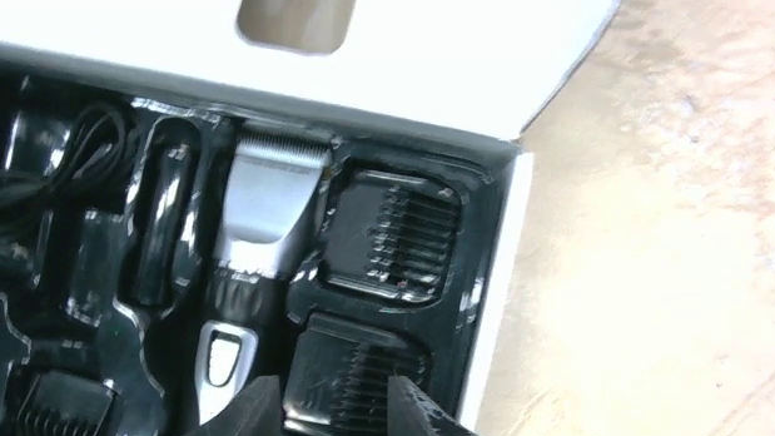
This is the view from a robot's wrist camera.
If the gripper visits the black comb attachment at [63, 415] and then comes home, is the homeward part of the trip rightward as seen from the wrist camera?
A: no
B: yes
B

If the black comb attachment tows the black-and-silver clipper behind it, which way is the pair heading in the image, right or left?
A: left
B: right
A

